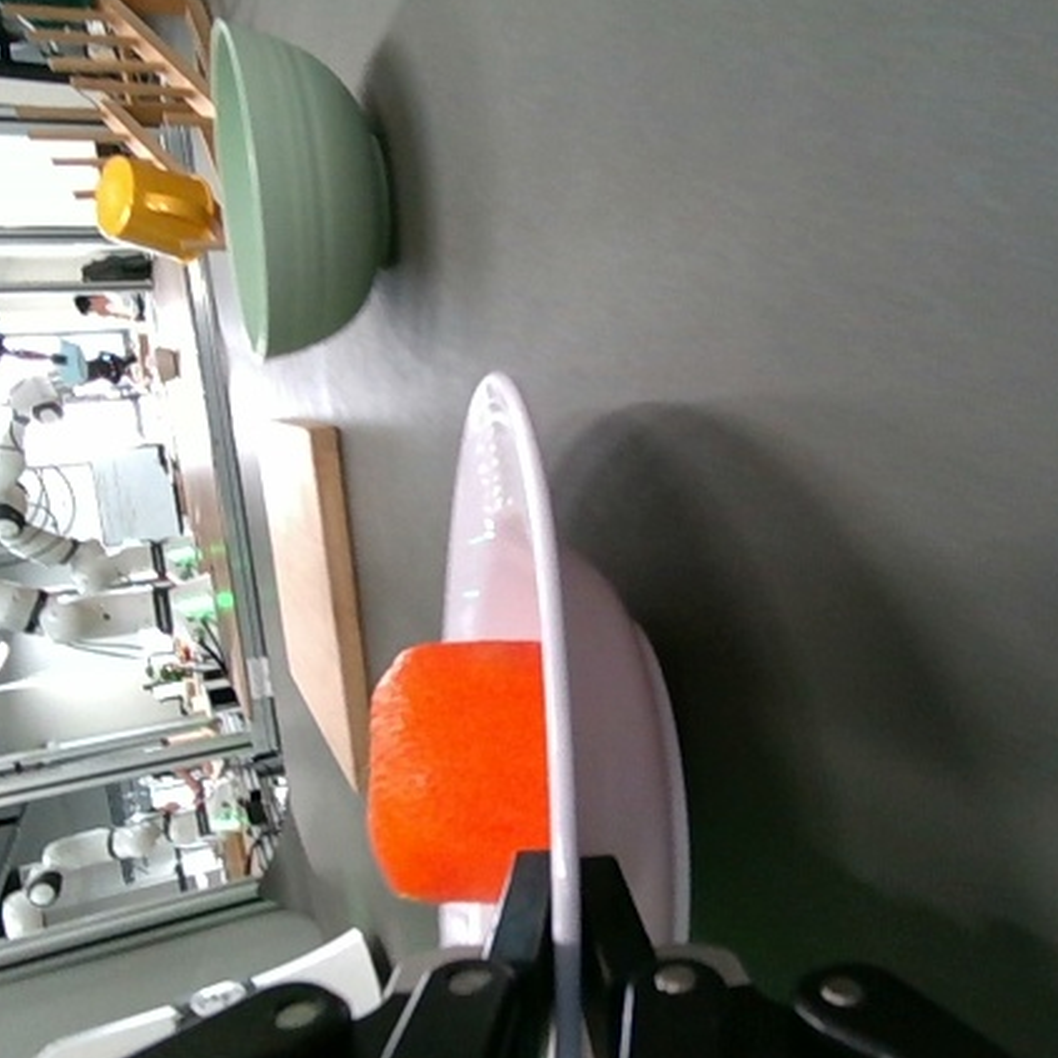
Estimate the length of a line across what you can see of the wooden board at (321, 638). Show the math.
True size ≈ 23.0 cm
Edge pixels: (296, 423), (336, 759)
Size in pixels = sqrt((336 - 296)^2 + (759 - 423)^2) = 338 px
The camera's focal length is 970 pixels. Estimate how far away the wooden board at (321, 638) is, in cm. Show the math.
Depth = focal length * true size / size in pixels = 970 * 23.0 / 338 = 66.0 cm
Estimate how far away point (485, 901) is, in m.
0.205
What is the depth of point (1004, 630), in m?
0.132
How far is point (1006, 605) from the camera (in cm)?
13.1
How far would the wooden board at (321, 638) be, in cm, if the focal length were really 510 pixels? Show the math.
Depth = focal length * true size / size in pixels = 510 * 23.0 / 338 = 34.7 cm
